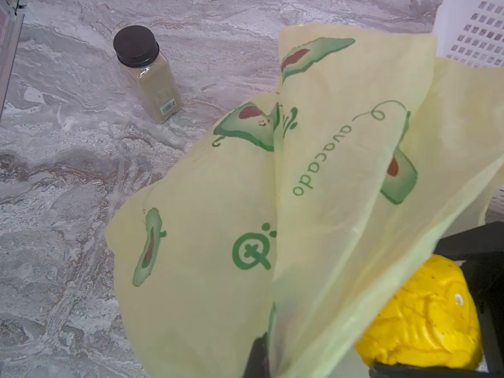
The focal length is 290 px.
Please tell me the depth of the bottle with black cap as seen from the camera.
29.7 cm.
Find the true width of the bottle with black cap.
3.9 cm.
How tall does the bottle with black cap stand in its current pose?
10.6 cm.
